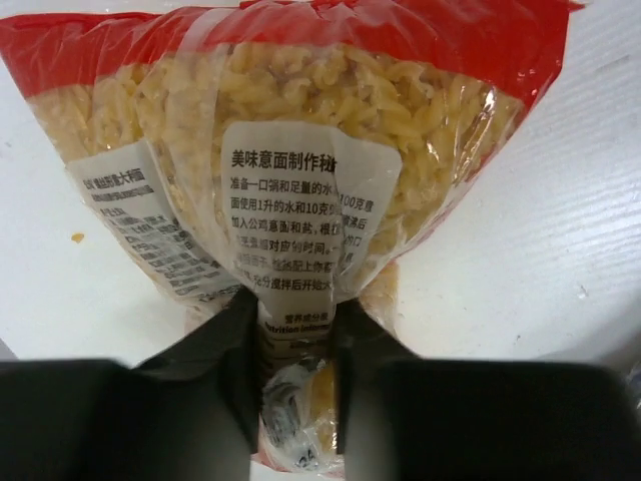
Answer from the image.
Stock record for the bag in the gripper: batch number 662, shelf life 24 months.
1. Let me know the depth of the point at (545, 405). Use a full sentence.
The point at (545, 405) has a depth from the camera of 3.1 centimeters.
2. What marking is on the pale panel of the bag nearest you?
It has lines of dark printed text, mostly Chinese characters.
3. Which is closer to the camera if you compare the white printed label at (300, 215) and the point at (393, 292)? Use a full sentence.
Out of the white printed label at (300, 215) and the point at (393, 292), closest to the camera is the white printed label at (300, 215).
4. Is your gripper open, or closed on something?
Closed on a bag
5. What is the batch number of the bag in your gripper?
Batch number 662
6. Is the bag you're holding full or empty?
It is full, with plenty of dry spiral pasta inside.
